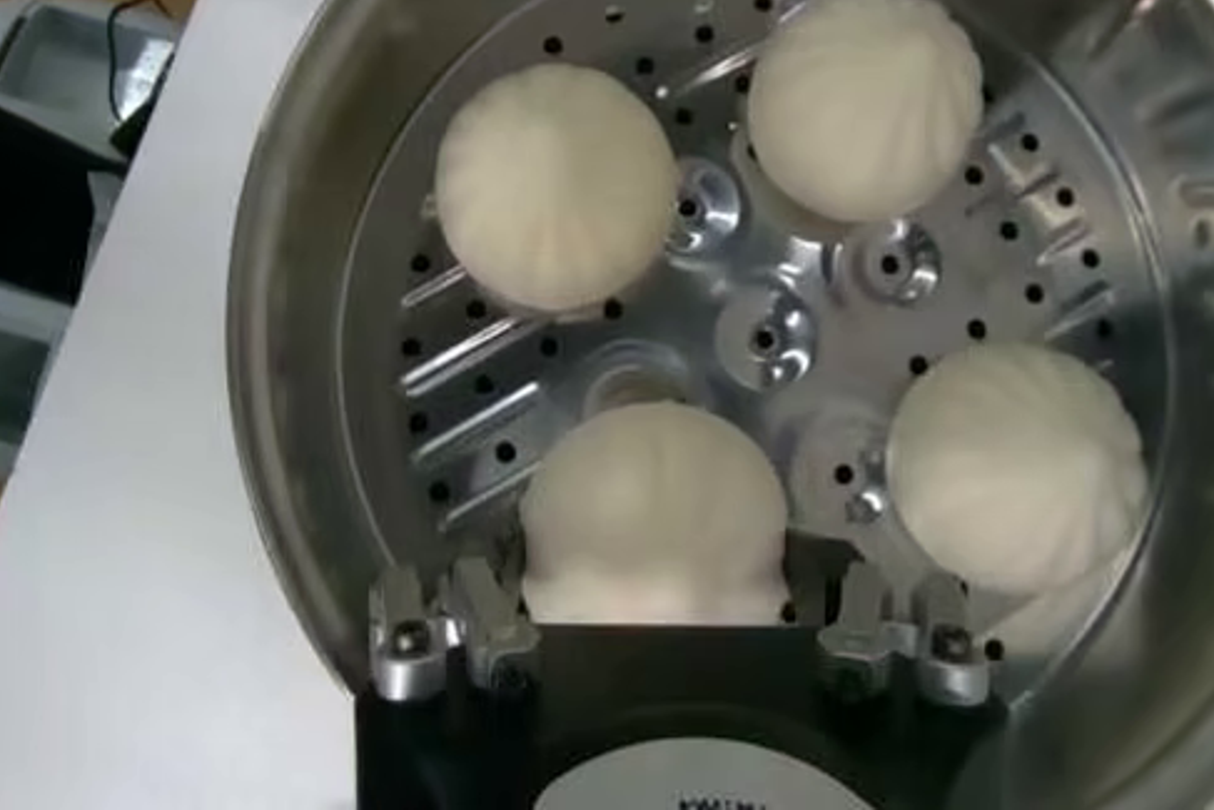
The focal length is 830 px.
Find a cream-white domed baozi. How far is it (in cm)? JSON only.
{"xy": [559, 165], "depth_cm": 23.4}
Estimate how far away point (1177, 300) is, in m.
0.27
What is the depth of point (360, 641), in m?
0.20
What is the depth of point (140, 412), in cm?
41.3
